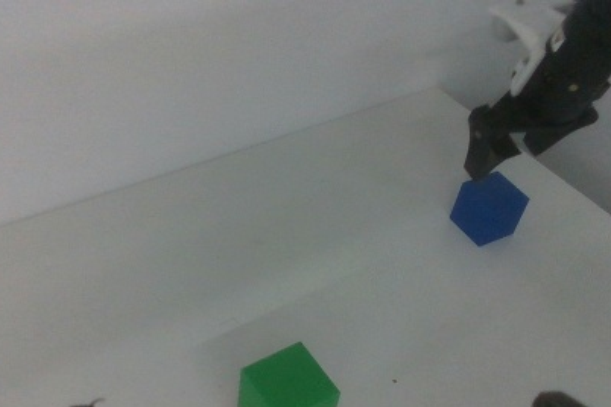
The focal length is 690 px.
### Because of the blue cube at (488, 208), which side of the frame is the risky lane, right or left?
right

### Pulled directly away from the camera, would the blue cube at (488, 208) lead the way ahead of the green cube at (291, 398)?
yes

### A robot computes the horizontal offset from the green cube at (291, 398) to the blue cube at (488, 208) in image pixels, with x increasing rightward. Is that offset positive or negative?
positive

